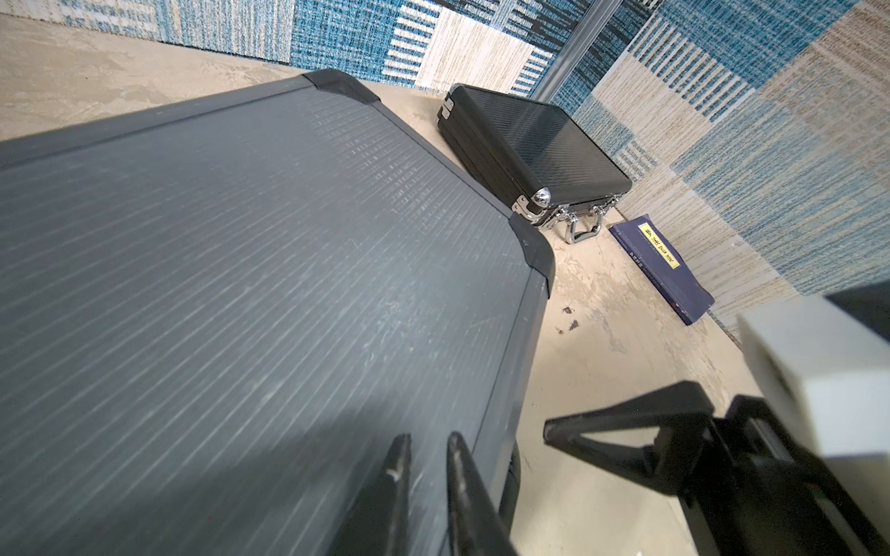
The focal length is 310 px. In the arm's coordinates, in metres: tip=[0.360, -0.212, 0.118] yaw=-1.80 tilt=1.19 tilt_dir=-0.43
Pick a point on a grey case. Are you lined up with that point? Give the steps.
Grey case: pixel (273, 288)
Spot straight below the gripper: (431, 446)
Error right in the image: about -0.060 m
Error up in the image: about 0.060 m
Image right, in the arm's axes = (cos(yaw), sin(yaw)) = (cos(-1.80), sin(-1.80)) = (-0.227, -0.974)
Image up, in the arm's axes = (-sin(yaw), cos(yaw)) = (0.974, -0.227)
Move = error right * image right + error up * image up = -0.060 * (-0.227, -0.974) + 0.060 * (0.974, -0.227) = (0.072, 0.045) m
Target = tip + move = (0.360, -0.212) + (0.072, 0.045) = (0.432, -0.167) m
Distance to move = sqrt(0.072^2 + 0.045^2) = 0.085 m
Lined up (within 0.02 m)? 0.085 >= 0.02, so no
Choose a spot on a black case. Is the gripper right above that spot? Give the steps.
Black case: pixel (517, 142)
Spot straight below the gripper: (431, 446)
Error right in the image: about 0.149 m
Error up in the image: about 0.349 m
Image right, in the arm's axes = (cos(yaw), sin(yaw)) = (cos(-1.80), sin(-1.80)) = (-0.227, -0.974)
Image up, in the arm's axes = (-sin(yaw), cos(yaw)) = (0.974, -0.227)
Move = error right * image right + error up * image up = 0.149 * (-0.227, -0.974) + 0.349 * (0.974, -0.227) = (0.306, -0.224) m
Target = tip + move = (0.360, -0.212) + (0.306, -0.224) = (0.666, -0.436) m
Distance to move = sqrt(0.306^2 + (-0.224)^2) = 0.379 m
Lined up (within 0.02 m)? 0.379 >= 0.02, so no
